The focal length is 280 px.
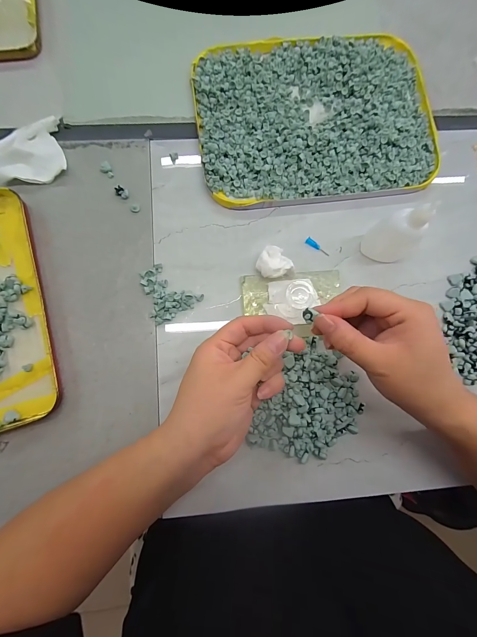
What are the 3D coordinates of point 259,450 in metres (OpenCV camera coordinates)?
(0.021, 0.130, 0.275)

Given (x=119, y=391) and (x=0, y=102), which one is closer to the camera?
(x=119, y=391)

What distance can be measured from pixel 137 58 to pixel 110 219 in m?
0.296

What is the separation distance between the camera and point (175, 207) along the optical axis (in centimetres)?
31.5

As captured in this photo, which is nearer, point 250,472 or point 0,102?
point 250,472

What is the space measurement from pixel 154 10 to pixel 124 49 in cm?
8.9

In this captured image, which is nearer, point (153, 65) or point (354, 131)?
point (354, 131)

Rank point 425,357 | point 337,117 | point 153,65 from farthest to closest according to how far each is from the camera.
1. point 153,65
2. point 337,117
3. point 425,357

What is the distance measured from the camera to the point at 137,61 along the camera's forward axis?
414 millimetres

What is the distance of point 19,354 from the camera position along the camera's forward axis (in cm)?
27.7

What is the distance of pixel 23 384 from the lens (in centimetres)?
27.4

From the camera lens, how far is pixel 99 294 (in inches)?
11.45

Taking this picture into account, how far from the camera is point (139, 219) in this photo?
1.010ft

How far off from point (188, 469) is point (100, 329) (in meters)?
0.171

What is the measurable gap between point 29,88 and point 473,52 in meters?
0.560

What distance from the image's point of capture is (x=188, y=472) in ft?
0.632

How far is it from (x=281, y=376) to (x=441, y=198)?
0.303 meters

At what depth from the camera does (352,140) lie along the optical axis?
1.046 ft

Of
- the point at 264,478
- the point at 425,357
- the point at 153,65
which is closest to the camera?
the point at 425,357

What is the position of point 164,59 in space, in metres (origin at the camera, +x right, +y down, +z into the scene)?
(-0.116, -0.404, 0.440)

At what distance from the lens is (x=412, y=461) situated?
27.6 centimetres

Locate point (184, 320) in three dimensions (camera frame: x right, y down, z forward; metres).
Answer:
(-0.056, 0.003, 0.295)

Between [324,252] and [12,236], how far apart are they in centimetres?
33.3
